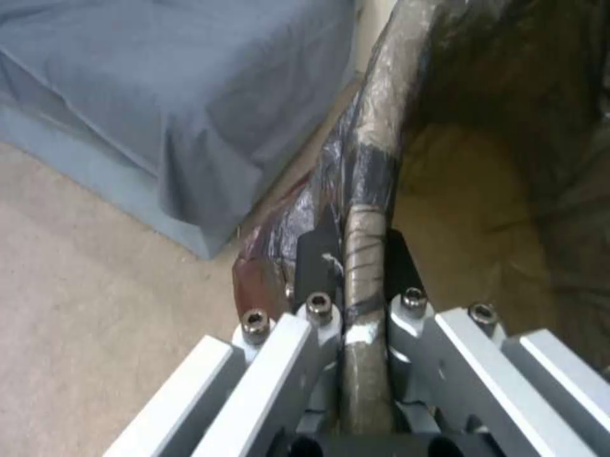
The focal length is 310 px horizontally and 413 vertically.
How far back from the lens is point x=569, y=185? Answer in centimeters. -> 19.5 cm
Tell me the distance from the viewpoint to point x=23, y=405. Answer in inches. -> 19.8 in
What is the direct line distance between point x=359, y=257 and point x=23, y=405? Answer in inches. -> 25.7 in
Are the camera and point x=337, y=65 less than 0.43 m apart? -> no
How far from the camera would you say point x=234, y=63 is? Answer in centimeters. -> 51.0 cm
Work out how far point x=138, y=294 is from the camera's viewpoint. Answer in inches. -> 24.3 in
